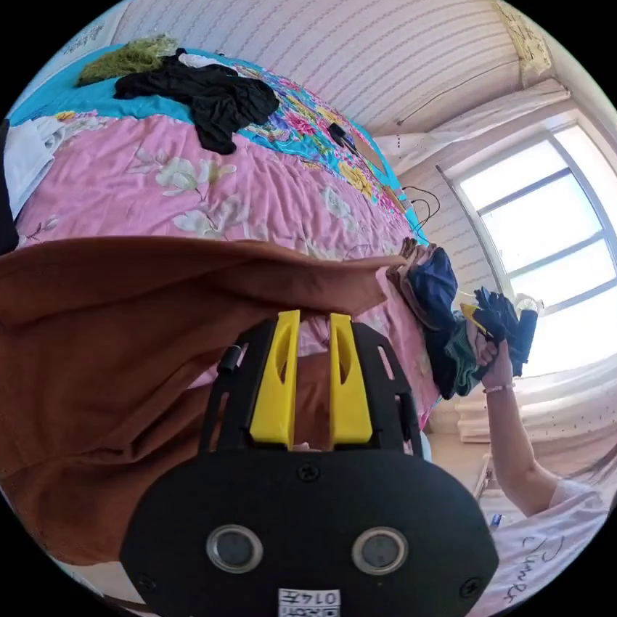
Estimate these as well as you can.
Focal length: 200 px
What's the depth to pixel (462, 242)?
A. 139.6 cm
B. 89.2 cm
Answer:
A
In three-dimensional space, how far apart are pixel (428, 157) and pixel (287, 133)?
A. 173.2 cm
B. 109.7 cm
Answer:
A
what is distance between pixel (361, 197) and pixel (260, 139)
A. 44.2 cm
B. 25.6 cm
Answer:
A
